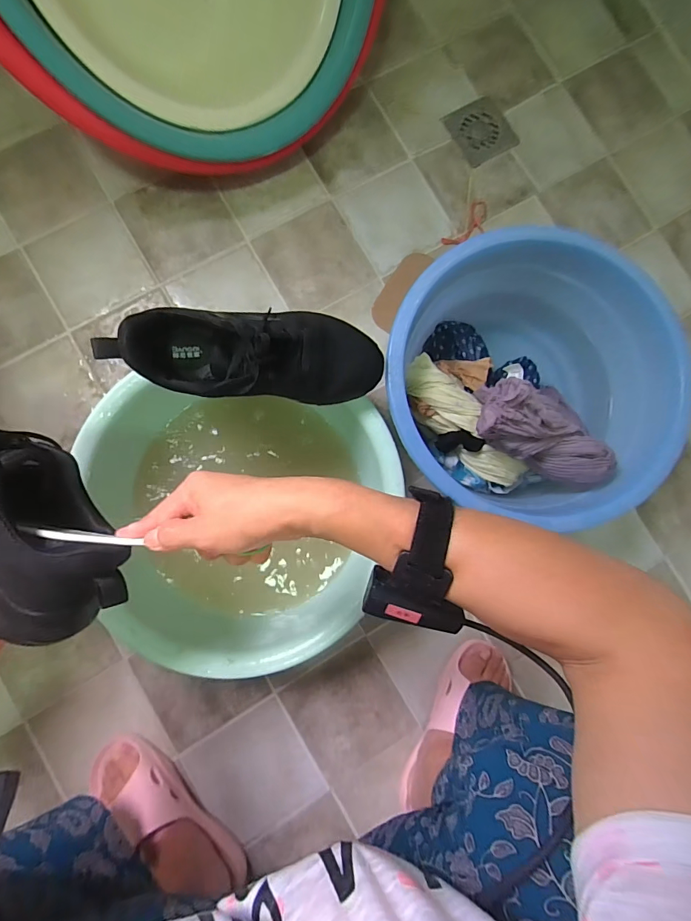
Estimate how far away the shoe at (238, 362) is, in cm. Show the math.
Opposite edges: (90, 342), (383, 363)
Real span parallel to the image plane ≈ 31.9 cm
Span in the image = sqrt((383 - 90)^2 + (363 - 342)^2) = 294 px
Focal length ≈ 420 px
Depth = focal length * real span / span in the image = 420 * 31.9 / 294 = 45.6 cm
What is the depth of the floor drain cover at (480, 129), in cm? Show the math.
Opposite edges: (465, 105), (496, 156)
Real span parallel to the image plane ≈ 10.2 cm
Span in the image = sqrt((496 - 465)^2 + (156 - 105)^2) = 60 px
Depth = focal length * real span / span in the image = 420 * 10.2 / 60 = 71.4 cm
